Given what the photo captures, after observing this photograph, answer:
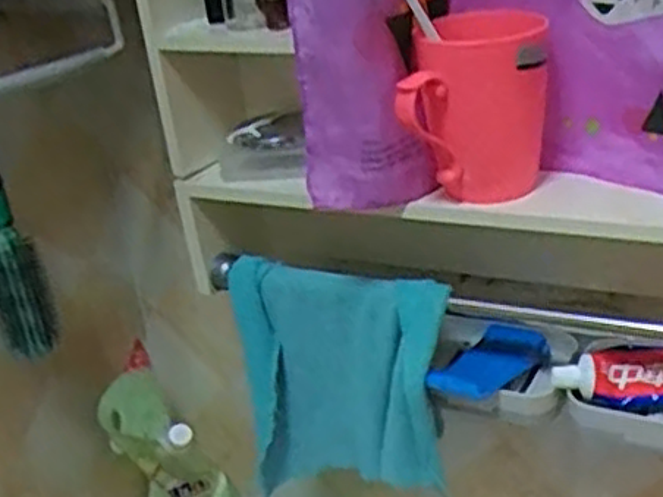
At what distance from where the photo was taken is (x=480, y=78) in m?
0.519

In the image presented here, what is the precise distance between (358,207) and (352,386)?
6.69 inches

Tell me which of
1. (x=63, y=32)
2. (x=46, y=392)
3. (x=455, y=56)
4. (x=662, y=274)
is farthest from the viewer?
(x=46, y=392)

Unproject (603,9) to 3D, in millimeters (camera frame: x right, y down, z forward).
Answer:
(177, -156, 556)

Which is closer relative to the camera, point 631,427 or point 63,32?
point 631,427

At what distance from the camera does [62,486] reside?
33.19 inches

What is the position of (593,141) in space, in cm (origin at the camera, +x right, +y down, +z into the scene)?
(18.2, -7.5, 59.5)

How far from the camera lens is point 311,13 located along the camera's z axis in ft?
1.730

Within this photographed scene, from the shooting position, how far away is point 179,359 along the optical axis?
3.107ft

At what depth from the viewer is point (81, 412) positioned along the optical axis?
0.861m

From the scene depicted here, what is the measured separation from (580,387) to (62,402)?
491 millimetres

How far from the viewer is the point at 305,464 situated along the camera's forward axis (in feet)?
2.447

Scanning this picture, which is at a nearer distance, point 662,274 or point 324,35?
point 324,35

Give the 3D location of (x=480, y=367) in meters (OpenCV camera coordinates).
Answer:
(0.111, 0.089, 0.646)

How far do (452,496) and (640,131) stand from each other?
40.0 cm

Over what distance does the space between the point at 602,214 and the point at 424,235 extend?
241 mm

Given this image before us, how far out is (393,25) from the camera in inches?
21.21

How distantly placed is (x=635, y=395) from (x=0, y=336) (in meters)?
0.503

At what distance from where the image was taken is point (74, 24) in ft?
2.445

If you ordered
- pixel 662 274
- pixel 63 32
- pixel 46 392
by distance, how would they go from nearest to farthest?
pixel 662 274 < pixel 63 32 < pixel 46 392

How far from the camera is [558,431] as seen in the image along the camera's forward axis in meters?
0.731

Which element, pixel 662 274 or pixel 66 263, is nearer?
pixel 662 274

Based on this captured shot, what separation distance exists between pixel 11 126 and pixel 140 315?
0.249 m
